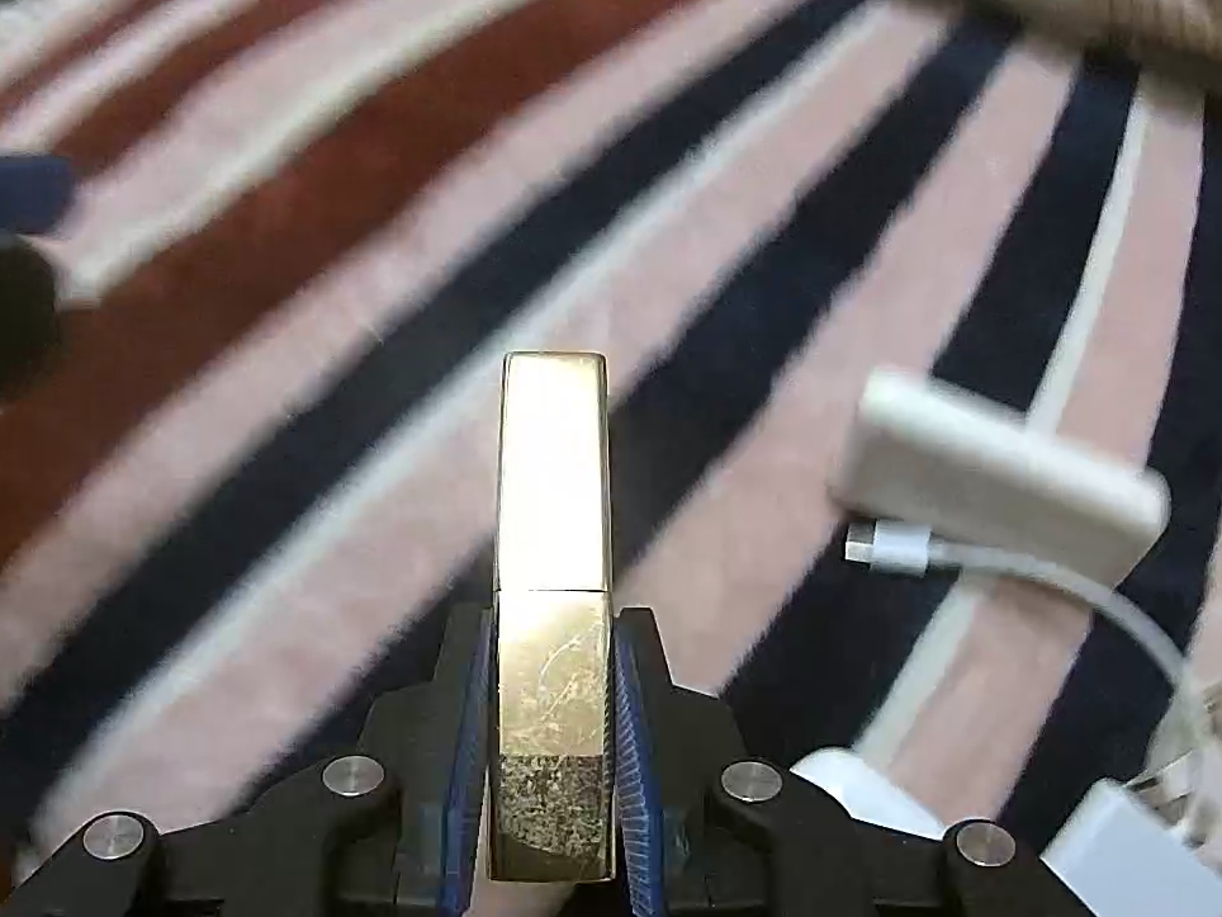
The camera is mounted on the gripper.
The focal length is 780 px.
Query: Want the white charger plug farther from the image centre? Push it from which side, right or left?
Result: Left
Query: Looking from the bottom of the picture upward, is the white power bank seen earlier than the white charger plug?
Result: No
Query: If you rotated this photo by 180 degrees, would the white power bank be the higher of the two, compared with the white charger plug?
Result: No
